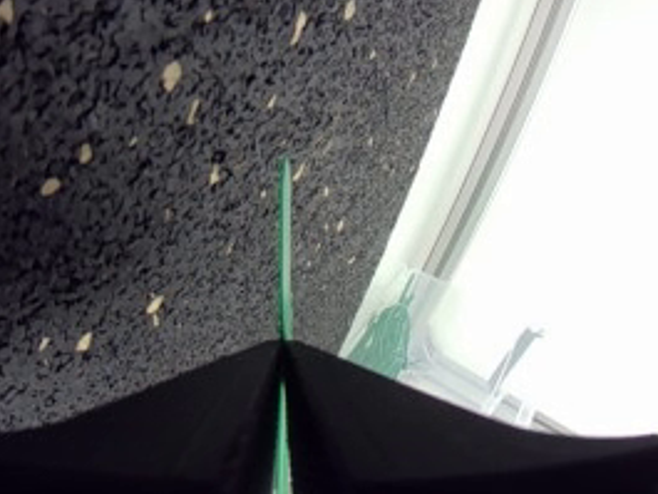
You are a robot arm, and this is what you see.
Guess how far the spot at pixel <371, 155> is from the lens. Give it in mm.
215 millimetres, roughly.
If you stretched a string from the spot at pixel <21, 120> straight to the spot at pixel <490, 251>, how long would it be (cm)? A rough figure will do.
It's about 73 centimetres.
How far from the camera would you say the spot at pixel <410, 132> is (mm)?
That's 251 millimetres.
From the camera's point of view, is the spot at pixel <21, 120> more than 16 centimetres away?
no
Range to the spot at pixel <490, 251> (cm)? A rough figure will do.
I'd say 75 centimetres.
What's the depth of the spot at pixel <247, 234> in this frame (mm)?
Approximately 150 millimetres.
